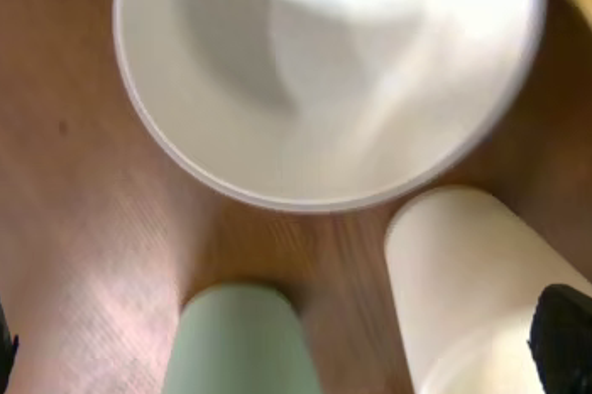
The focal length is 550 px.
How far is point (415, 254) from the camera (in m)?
0.219
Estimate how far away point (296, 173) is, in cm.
19.1
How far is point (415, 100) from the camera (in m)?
0.196
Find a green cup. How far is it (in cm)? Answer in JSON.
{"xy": [239, 383], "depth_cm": 20.0}
